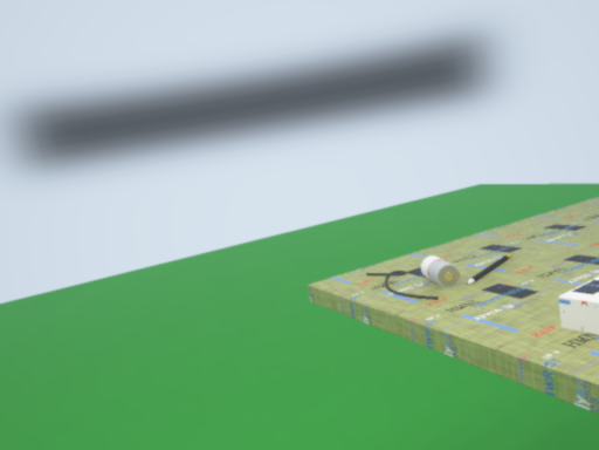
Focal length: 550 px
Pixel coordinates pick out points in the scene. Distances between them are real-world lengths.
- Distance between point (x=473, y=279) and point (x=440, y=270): 2 inches
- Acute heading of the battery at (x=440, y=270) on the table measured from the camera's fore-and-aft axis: 7 deg
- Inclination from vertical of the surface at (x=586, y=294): 89 deg
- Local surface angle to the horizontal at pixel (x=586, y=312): 90 deg
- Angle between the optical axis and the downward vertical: 81 deg
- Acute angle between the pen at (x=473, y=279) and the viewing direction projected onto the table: 44 deg
